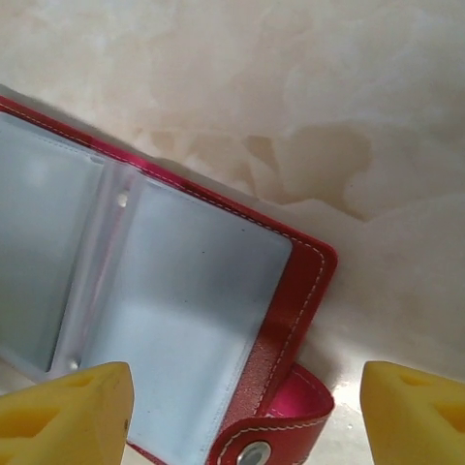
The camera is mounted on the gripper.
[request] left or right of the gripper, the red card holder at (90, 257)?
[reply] left
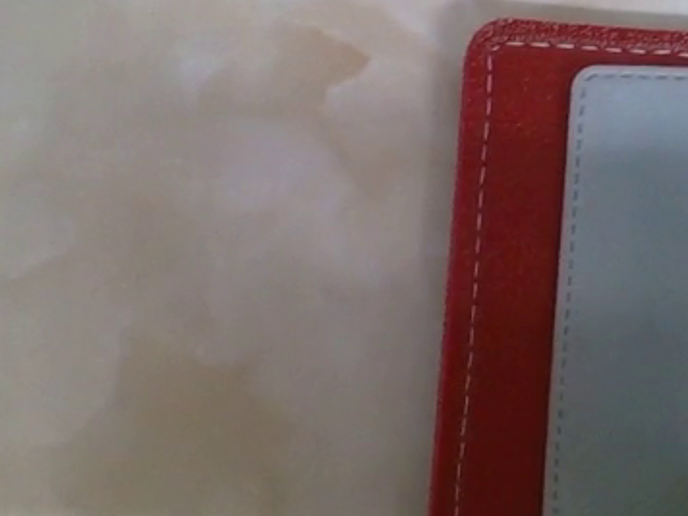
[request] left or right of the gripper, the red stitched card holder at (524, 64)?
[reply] right
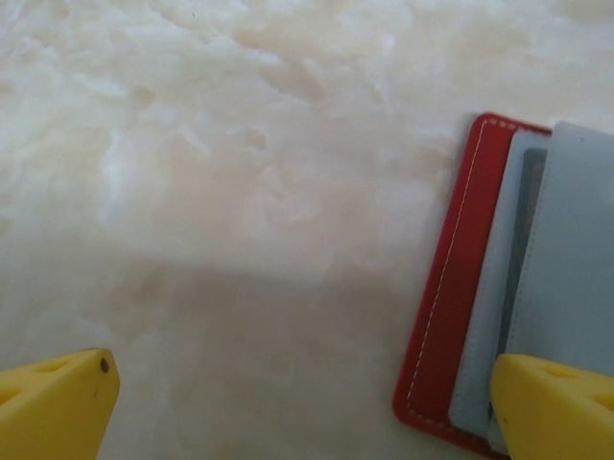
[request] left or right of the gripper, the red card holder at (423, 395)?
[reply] right
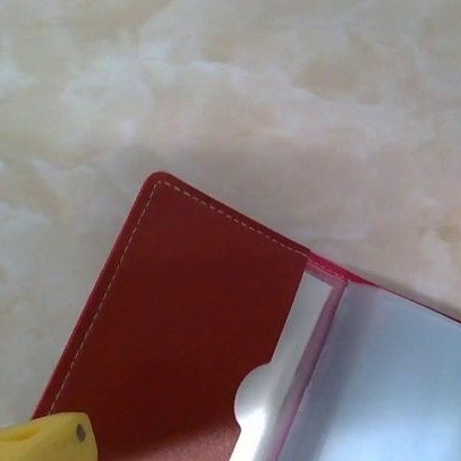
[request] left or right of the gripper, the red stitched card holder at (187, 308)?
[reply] left
